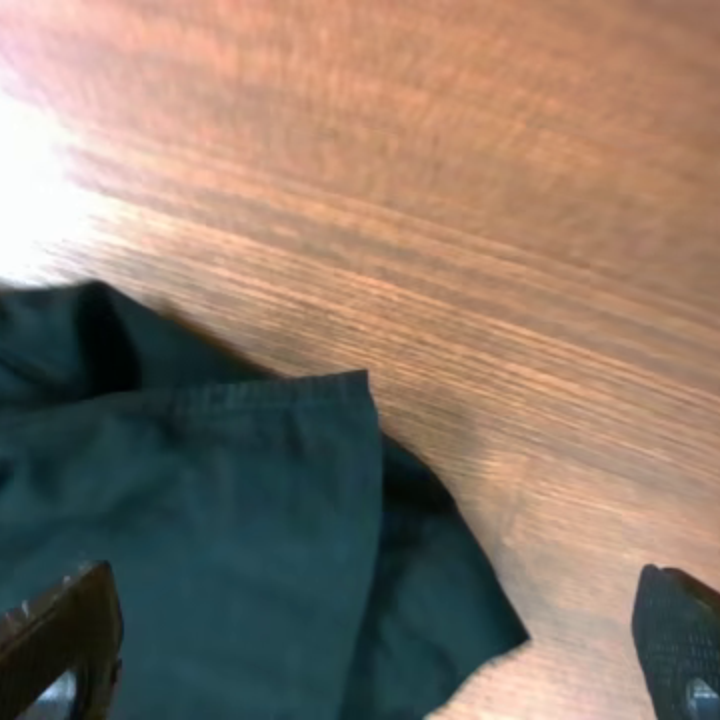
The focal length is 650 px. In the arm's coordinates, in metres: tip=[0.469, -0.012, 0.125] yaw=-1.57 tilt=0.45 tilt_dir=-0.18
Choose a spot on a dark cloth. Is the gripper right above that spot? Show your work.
Dark cloth: pixel (13, 437)
Spot straight below the gripper: (366, 488)
Error right in the image: about -0.091 m
Error up in the image: about 0.015 m
Image right, in the arm's axes = (cos(yaw), sin(yaw)) = (cos(-1.57), sin(-1.57)) = (0.001, -1.000)
Image up, in the arm's axes = (-sin(yaw), cos(yaw)) = (1.000, 0.001)
Move = error right * image right + error up * image up = -0.091 * (0.001, -1.000) + 0.015 * (1.000, 0.001) = (0.015, 0.091) m
Target = tip + move = (0.469, -0.012) + (0.015, 0.091) = (0.484, 0.079) m
Length of the move = sqrt(0.015^2 + 0.091^2) = 0.092 m
Lined up (within 0.02 m)? 0.092 >= 0.02, so no
